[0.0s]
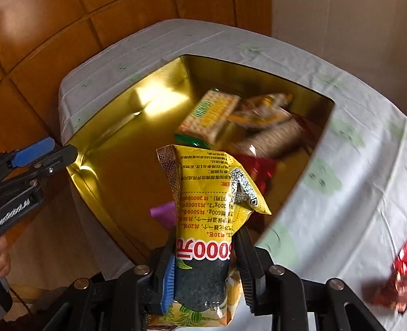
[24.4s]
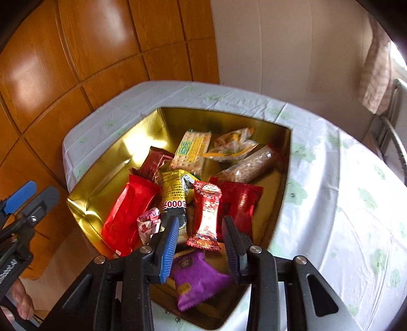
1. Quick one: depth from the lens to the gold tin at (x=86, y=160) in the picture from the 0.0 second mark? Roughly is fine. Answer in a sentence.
Measured from the camera, the gold tin at (x=86, y=160) in the picture from the 0.0 second mark is 29 centimetres away.
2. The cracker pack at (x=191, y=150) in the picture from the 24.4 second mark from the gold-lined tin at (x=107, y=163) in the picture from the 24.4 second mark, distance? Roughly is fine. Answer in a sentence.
The distance of the cracker pack at (x=191, y=150) in the picture from the 24.4 second mark from the gold-lined tin at (x=107, y=163) in the picture from the 24.4 second mark is about 16 centimetres.
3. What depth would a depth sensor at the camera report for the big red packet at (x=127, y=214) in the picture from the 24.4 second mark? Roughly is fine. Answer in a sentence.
The camera sees the big red packet at (x=127, y=214) in the picture from the 24.4 second mark at a depth of 19 centimetres.
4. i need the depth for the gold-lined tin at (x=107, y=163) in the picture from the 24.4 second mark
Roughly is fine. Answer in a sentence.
The camera is separated from the gold-lined tin at (x=107, y=163) in the picture from the 24.4 second mark by 25 centimetres.
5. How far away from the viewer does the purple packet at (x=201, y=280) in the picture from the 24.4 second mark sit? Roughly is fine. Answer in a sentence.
The purple packet at (x=201, y=280) in the picture from the 24.4 second mark lies at roughly 12 centimetres from the camera.
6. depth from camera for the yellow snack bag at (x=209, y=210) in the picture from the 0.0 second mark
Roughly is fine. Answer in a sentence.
Seen from the camera, the yellow snack bag at (x=209, y=210) in the picture from the 0.0 second mark lies at a depth of 10 centimetres.
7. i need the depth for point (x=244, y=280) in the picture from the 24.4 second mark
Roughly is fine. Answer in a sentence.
The camera is separated from point (x=244, y=280) in the picture from the 24.4 second mark by 6 centimetres.
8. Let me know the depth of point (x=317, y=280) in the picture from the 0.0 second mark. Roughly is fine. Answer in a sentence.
The camera is separated from point (x=317, y=280) in the picture from the 0.0 second mark by 15 centimetres.
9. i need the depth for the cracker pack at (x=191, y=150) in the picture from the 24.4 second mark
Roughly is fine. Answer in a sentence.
The camera is separated from the cracker pack at (x=191, y=150) in the picture from the 24.4 second mark by 25 centimetres.
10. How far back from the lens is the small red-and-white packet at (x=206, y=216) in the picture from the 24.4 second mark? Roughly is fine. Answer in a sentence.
The small red-and-white packet at (x=206, y=216) in the picture from the 24.4 second mark has a depth from the camera of 16 centimetres.
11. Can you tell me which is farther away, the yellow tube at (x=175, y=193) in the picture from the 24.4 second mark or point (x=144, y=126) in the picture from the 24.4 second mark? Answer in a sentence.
Between the yellow tube at (x=175, y=193) in the picture from the 24.4 second mark and point (x=144, y=126) in the picture from the 24.4 second mark, the one lying at greater depth is point (x=144, y=126) in the picture from the 24.4 second mark.
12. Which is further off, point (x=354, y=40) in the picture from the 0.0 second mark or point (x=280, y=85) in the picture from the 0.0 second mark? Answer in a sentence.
Of point (x=354, y=40) in the picture from the 0.0 second mark and point (x=280, y=85) in the picture from the 0.0 second mark, the more remote from the camera is point (x=354, y=40) in the picture from the 0.0 second mark.
